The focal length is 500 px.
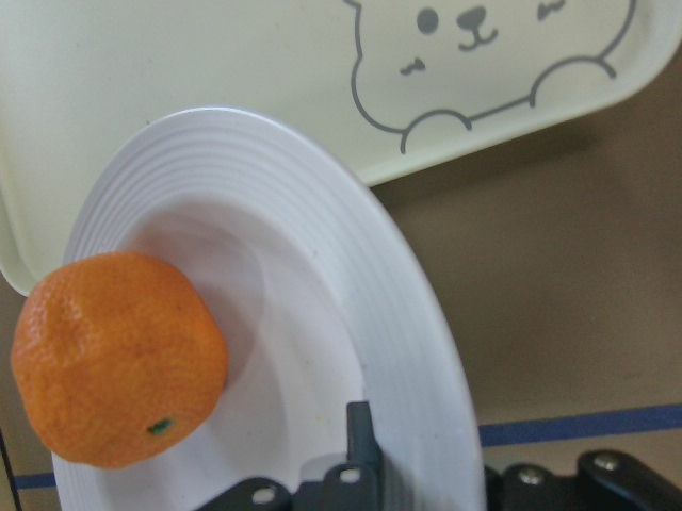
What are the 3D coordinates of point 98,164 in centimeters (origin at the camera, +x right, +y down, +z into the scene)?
(-14.1, -5.3, 28.6)

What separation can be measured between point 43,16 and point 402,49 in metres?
0.22

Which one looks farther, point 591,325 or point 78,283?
point 591,325

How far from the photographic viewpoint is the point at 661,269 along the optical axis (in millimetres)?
190

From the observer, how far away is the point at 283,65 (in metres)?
0.24

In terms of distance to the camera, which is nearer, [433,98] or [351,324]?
[351,324]

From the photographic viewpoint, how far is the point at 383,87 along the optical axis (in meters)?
0.22

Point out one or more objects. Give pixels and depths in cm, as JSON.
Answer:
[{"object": "orange", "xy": [117, 363], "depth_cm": 15.2}, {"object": "white round plate", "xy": [320, 266], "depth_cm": 12.9}, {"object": "cream tray", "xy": [160, 63], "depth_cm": 26.3}]

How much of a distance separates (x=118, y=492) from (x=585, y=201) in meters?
0.22

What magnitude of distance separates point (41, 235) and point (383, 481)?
282mm

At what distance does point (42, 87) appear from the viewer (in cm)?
29.7

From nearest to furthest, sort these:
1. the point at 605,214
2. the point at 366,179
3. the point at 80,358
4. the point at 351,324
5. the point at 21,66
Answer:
the point at 351,324 → the point at 80,358 → the point at 605,214 → the point at 366,179 → the point at 21,66

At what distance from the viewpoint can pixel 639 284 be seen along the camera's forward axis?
0.634 feet

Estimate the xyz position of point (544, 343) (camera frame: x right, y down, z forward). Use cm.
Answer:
(8.4, 3.7, 20.8)

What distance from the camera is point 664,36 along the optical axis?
7.03 inches

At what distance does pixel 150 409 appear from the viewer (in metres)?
0.16

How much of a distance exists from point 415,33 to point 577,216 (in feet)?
0.34

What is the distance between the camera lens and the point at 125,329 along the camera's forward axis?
0.513 ft
